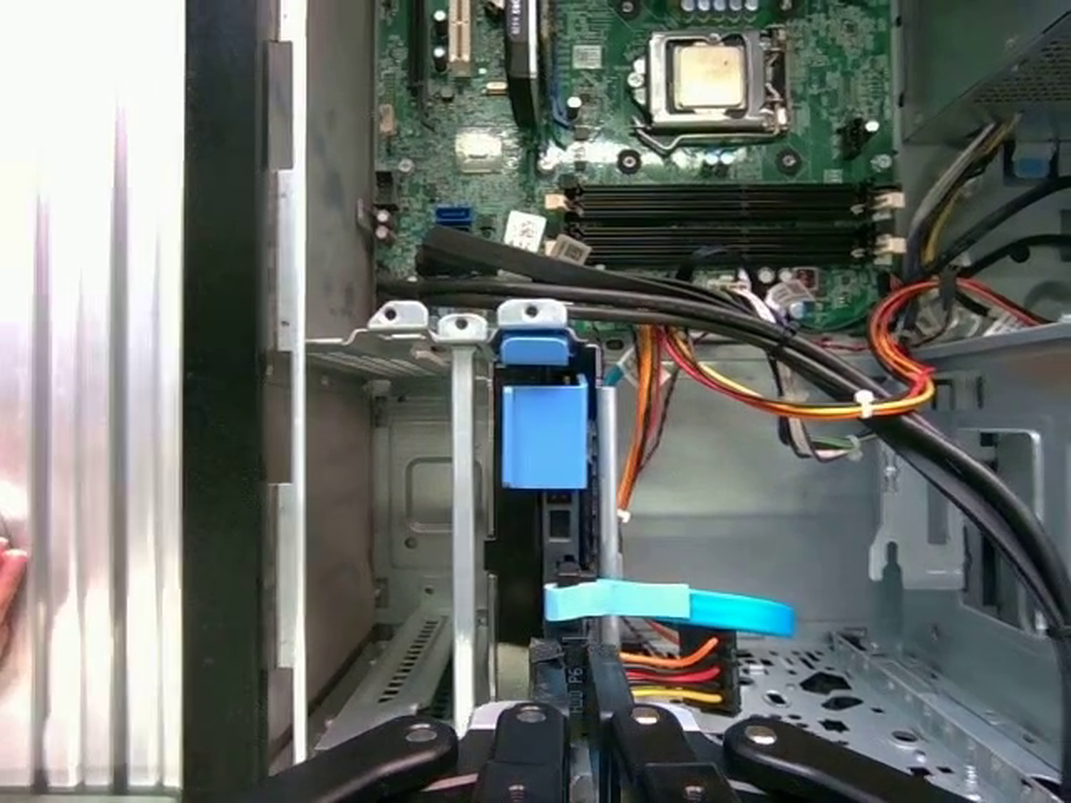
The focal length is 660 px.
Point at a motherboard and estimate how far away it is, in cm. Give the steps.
Pixel: (708, 141)
Edges: (377, 165), (896, 165)
Size in pixels = 896 - 377 = 519 px
True size ≈ 24.4 cm
Distance from the camera = focal length · true size / size in pixels = 660 · 24.4 / 519 = 31.0 cm
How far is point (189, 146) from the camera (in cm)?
15.4
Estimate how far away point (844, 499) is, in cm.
32.3
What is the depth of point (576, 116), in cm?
31.1
